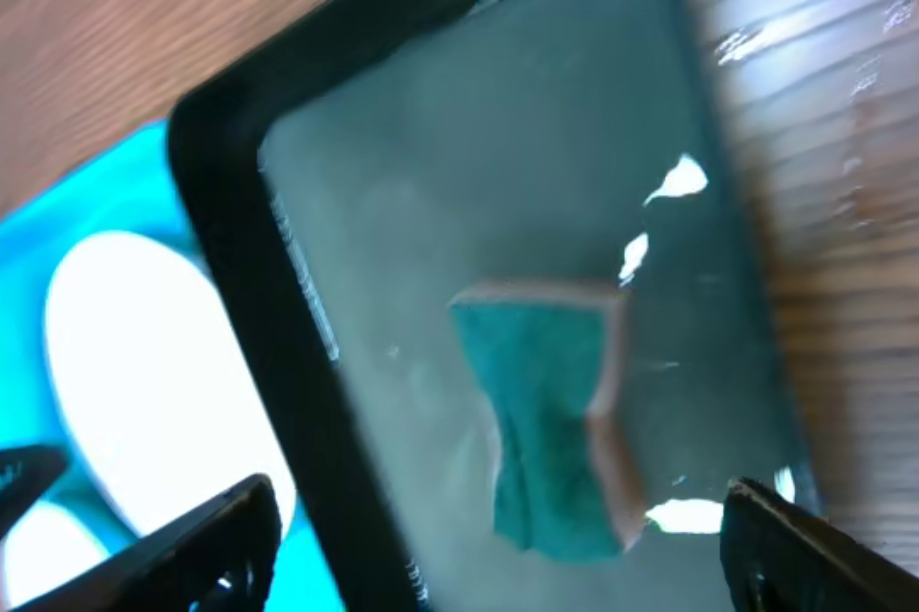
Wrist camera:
Does the hand's line of travel pass the green sponge at x=538, y=328 at a distance of 0.032 m or less? Reply YES or NO. YES
How far must I push the gripper forward so the fingertips line up with the green sponge at x=538, y=328 in m? Ignoring sideways offset, the green sponge at x=538, y=328 is ahead of the fingertips along the tool axis by 0.084 m.
